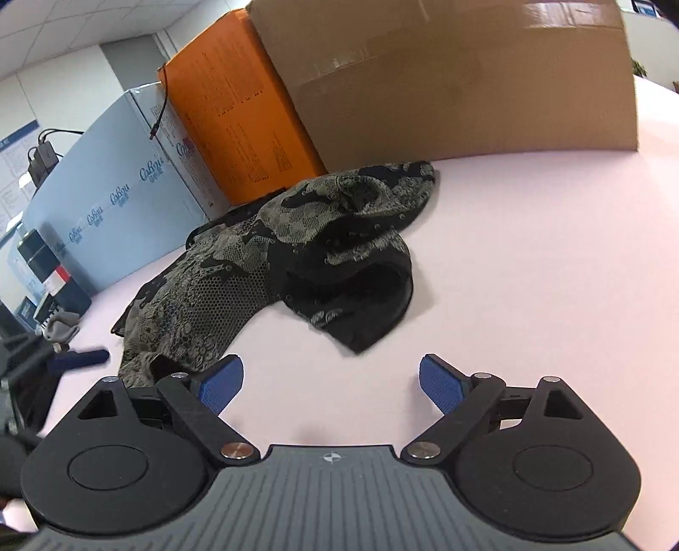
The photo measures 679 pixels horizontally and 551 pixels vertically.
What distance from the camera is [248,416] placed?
176mm

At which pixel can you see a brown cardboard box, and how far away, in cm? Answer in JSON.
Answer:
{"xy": [467, 85], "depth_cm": 27.0}

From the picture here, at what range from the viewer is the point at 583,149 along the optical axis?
0.237 meters

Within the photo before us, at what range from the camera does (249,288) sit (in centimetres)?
25.1

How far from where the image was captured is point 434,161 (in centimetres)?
33.6

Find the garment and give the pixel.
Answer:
(306,237)

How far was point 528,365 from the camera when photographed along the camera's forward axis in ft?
0.421

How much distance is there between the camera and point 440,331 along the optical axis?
0.167 m

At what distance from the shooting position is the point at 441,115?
31.1 cm

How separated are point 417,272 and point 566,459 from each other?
0.173 m

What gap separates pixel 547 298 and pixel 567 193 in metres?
0.123

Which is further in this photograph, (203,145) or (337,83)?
(203,145)

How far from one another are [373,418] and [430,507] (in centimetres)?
10.8

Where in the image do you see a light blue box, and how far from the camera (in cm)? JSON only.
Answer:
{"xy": [119, 182], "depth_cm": 43.2}

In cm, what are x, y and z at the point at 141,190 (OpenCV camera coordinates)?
(-30.0, -15.3, 44.2)

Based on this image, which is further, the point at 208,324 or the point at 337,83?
the point at 337,83

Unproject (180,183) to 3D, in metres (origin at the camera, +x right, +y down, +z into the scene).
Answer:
(-0.222, -0.154, 0.438)

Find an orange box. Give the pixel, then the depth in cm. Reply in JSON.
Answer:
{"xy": [238, 119], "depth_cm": 41.1}

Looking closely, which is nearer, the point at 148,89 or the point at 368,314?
the point at 368,314

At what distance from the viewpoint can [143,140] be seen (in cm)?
39.1

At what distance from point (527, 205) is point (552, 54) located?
17.9 centimetres
